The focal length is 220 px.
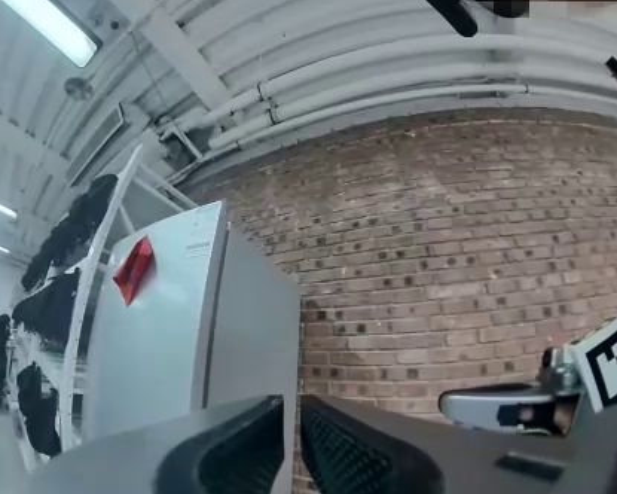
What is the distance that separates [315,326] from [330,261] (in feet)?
0.996

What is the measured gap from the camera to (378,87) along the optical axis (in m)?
1.124

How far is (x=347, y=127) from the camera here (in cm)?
141.6

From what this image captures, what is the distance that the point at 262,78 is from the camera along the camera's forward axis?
140.4 centimetres

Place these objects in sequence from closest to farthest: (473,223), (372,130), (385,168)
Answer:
(473,223) → (385,168) → (372,130)

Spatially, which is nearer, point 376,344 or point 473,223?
point 376,344

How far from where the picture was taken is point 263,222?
4.183 ft

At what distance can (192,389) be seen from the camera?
0.310 metres

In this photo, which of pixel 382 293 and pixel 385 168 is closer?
pixel 382 293

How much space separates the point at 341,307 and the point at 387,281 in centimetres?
21.7

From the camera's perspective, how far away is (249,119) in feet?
4.523

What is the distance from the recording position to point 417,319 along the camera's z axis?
0.787m

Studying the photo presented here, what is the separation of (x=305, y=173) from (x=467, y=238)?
0.924 metres

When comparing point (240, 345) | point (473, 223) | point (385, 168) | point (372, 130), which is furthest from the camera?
point (372, 130)

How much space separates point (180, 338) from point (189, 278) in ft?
0.401

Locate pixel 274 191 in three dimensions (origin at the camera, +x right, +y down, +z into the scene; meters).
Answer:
(-0.205, -0.346, 1.365)

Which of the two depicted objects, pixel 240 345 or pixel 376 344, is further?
pixel 376 344

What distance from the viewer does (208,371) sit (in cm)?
36.9

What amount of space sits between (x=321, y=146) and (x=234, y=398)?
4.646ft

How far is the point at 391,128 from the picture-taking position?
1.281 m

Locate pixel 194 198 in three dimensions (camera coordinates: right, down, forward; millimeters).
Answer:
(-914, -414, 1685)

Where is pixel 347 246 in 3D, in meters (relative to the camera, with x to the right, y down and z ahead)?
(0.177, -0.005, 1.028)

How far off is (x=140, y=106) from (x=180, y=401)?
2184 millimetres
